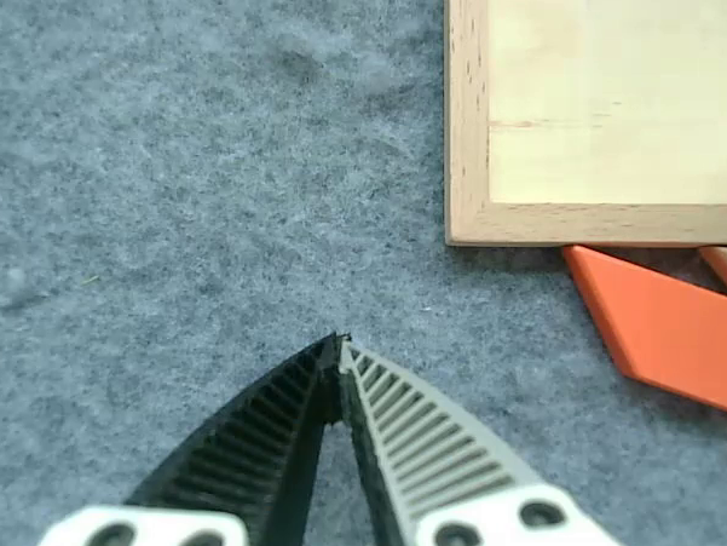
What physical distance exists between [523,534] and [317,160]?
0.319 feet

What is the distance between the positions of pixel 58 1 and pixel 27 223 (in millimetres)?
57

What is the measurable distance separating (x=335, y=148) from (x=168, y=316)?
0.193ft

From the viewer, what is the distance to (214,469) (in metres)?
0.088

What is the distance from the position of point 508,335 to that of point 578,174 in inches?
1.72

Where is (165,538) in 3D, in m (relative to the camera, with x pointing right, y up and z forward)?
(-0.026, -0.034, 0.071)

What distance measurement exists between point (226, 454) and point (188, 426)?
0.158 feet

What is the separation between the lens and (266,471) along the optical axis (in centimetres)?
8.8

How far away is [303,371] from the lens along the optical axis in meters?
0.115

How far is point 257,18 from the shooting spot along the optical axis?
14.0 cm

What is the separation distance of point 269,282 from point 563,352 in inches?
2.94

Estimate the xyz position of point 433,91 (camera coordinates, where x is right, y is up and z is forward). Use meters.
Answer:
(0.018, 0.046, 0.139)

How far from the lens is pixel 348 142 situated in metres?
0.138

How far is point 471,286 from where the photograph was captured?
136 mm

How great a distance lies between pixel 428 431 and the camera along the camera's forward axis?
0.094m

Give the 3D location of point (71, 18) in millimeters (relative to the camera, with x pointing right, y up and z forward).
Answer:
(-74, 65, 140)

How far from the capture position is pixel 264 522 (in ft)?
0.255

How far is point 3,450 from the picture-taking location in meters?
0.134
